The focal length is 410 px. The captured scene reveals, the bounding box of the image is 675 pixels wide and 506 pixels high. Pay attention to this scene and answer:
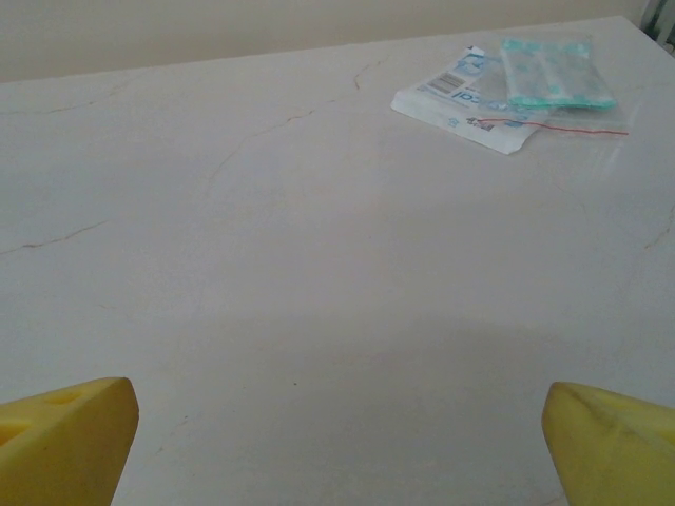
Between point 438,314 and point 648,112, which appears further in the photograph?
point 648,112

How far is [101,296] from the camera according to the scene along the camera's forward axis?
0.705 ft

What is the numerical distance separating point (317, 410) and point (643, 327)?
0.142 metres

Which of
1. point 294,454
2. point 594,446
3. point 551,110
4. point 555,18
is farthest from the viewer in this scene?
point 555,18

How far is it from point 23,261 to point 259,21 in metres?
0.290

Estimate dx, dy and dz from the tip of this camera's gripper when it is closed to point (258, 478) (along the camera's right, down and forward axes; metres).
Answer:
(-0.029, 0.049, 0.057)

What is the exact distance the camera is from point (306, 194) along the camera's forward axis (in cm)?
25.1

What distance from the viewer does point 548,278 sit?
195mm

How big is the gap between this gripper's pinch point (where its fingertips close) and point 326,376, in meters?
0.083

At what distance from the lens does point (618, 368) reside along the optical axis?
6.45 inches

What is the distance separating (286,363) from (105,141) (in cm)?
24.4

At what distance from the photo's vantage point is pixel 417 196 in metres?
0.240

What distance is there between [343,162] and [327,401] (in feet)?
0.508

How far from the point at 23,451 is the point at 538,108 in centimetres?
30.6

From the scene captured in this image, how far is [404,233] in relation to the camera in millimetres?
222

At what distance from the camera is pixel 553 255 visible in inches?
8.00

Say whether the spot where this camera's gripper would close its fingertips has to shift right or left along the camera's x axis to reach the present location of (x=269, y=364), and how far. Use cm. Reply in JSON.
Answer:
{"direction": "left", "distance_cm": 3.0}

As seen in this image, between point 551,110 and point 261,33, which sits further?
point 261,33

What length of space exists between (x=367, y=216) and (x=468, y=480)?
5.41 inches

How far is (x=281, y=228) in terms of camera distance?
23.4cm

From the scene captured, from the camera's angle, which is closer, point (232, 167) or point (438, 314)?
point (438, 314)

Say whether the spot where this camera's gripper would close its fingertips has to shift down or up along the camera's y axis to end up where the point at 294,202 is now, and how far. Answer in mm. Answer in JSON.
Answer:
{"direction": "up", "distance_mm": 63}

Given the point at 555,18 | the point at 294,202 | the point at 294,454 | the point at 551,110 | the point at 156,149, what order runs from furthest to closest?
the point at 555,18 > the point at 156,149 > the point at 551,110 > the point at 294,202 > the point at 294,454

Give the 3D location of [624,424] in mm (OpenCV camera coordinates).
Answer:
(50, 30, 71)

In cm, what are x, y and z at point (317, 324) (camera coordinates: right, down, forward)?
(-0.7, 3.4, 19.1)

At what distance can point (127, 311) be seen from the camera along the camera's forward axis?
207 mm

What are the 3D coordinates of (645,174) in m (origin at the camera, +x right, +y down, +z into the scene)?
(0.178, -0.044, 0.233)
